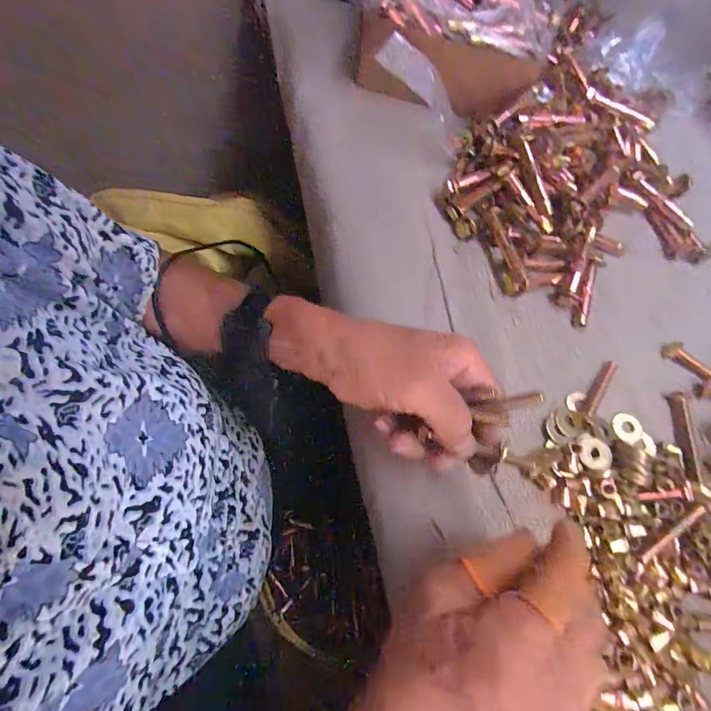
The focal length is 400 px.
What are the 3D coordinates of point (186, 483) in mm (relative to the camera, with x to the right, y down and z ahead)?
(-104, 79, 247)

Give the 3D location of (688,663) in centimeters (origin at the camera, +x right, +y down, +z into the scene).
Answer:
(19.2, 17.8, 23.1)

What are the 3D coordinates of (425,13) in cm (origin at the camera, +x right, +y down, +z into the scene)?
(5.3, -25.7, 30.1)

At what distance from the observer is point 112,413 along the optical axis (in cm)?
21.3

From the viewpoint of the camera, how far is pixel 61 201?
0.218 m

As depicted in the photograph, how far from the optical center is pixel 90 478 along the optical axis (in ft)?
0.630

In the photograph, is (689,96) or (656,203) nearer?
(656,203)

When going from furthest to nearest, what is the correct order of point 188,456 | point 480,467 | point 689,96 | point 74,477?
point 689,96
point 188,456
point 480,467
point 74,477

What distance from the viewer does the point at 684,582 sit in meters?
0.248

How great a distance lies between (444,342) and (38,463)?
0.198 m

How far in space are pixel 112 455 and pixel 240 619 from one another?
6.56 inches

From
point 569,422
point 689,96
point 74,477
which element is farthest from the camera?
point 689,96

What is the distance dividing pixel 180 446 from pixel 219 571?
103mm

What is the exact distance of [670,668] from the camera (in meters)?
0.229

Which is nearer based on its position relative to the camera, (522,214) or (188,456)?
(188,456)

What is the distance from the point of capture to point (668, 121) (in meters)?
0.390

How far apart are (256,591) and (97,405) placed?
189mm

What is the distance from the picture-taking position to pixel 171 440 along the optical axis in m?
0.247

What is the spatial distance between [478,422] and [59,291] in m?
0.227

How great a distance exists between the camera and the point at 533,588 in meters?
0.168

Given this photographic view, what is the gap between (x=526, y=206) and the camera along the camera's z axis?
308 millimetres

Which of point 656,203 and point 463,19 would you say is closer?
point 463,19

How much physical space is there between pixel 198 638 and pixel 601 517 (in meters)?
0.279
